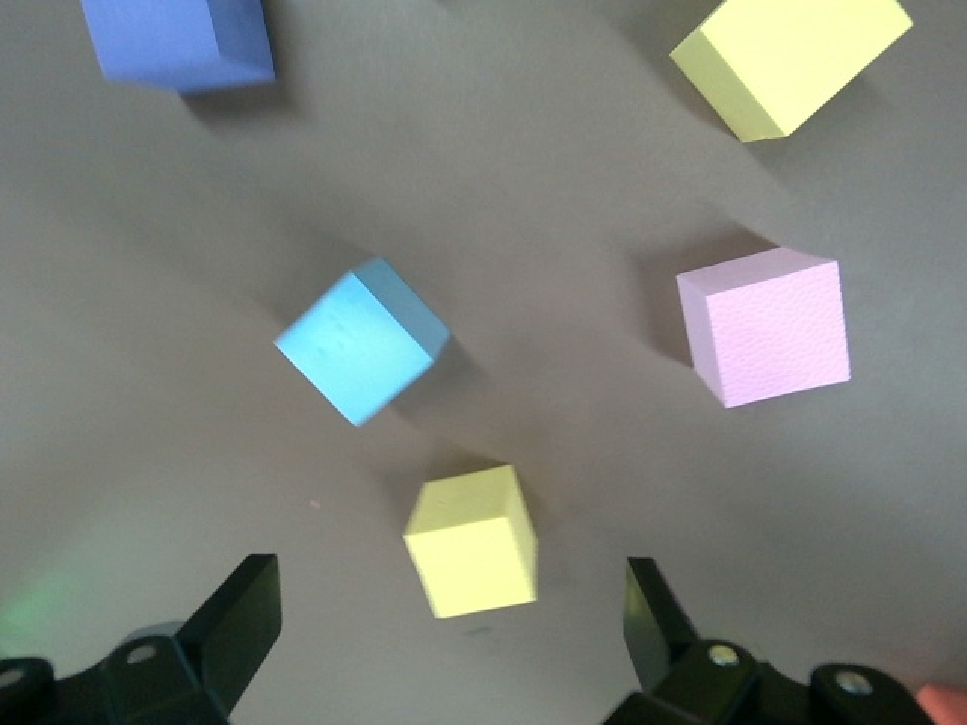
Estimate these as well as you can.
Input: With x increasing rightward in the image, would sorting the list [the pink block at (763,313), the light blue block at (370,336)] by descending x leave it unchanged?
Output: yes
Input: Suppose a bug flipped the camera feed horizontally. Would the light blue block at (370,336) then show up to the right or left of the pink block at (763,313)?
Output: right
